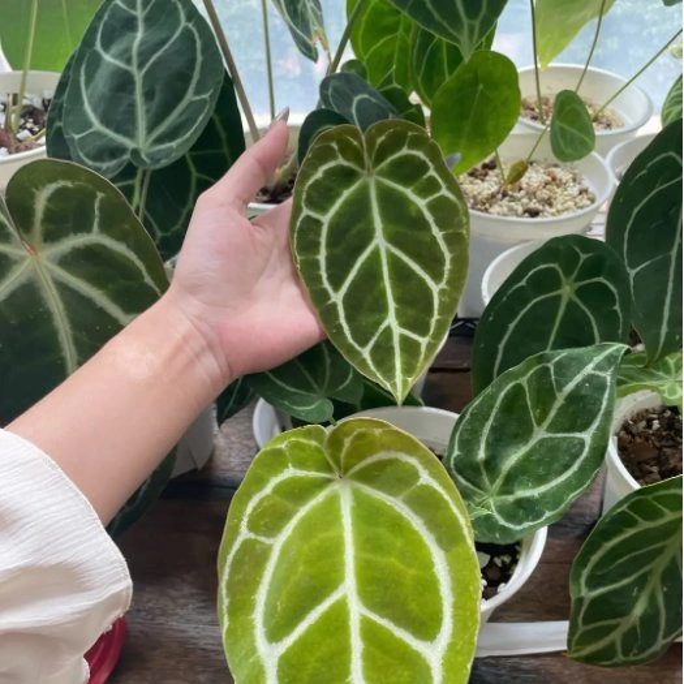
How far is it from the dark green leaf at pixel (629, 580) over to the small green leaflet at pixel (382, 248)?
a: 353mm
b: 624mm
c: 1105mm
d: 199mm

d

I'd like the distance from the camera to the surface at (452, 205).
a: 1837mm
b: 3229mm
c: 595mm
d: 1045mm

c

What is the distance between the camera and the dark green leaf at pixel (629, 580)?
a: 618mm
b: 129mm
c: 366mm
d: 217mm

a

